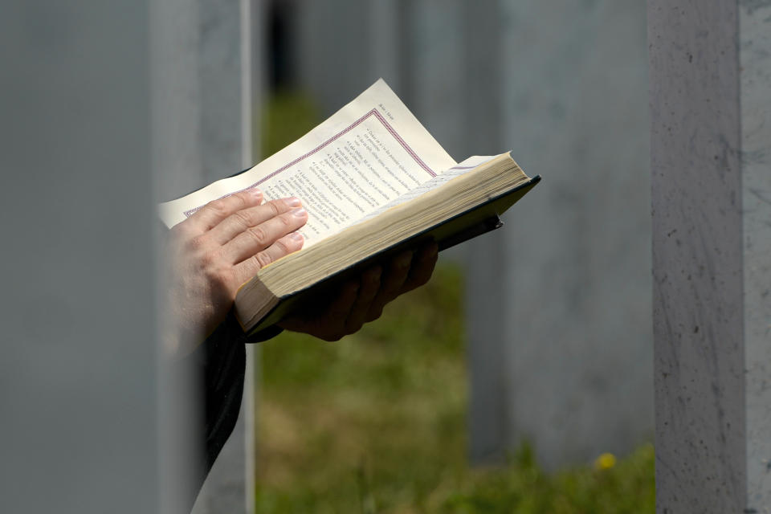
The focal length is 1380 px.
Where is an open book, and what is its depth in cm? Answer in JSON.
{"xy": [361, 198], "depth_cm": 96.8}
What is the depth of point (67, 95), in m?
0.63
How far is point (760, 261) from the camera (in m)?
0.84
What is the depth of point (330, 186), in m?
0.98
